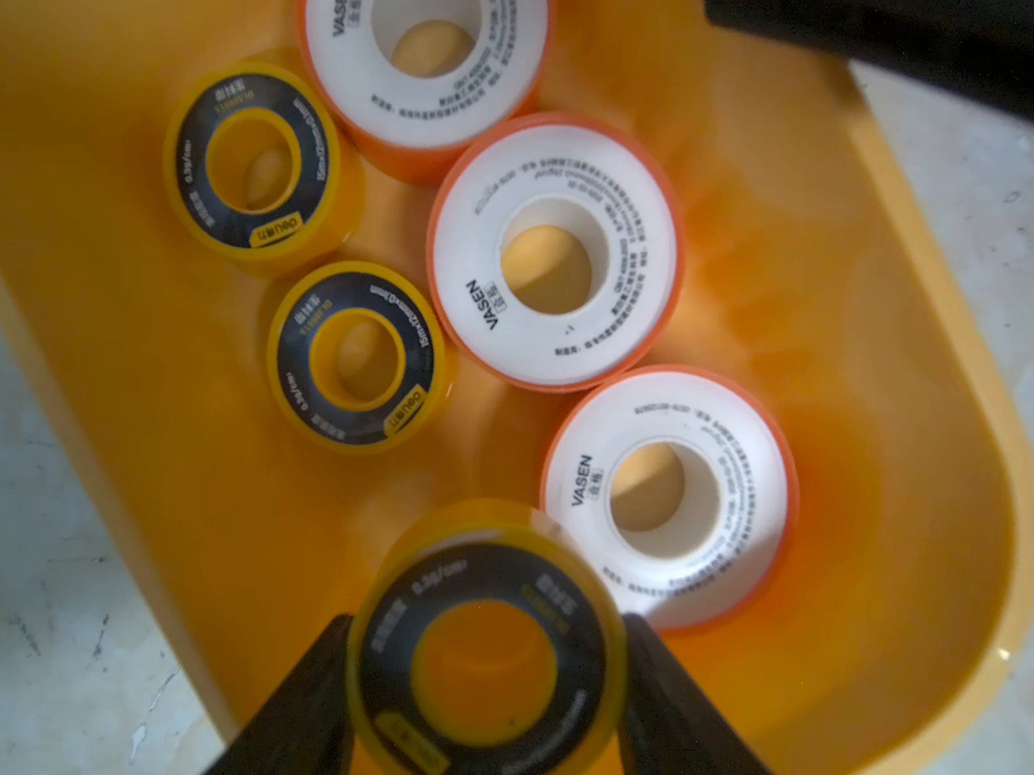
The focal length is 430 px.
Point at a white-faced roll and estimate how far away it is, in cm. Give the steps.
Position in the image: (413, 119)
Edges: (321, 92), (533, 92)
Apparent size = 533 − 321 = 212 px
Actual size ≈ 5.9 cm
Distance = focal length × actual size / apparent size = 430 × 5.9 / 212 = 12.0 cm
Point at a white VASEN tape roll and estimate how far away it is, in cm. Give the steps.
Position in the image: (676, 571)
Edges: (598, 388), (753, 590)
Apparent size = √((753 − 598)² + (590 − 388)²) = 255 px
Actual size ≈ 6.7 cm
Distance = focal length × actual size / apparent size = 430 × 6.7 / 255 = 11.3 cm
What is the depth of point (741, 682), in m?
0.11
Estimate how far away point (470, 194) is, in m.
0.12
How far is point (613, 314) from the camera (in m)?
0.12
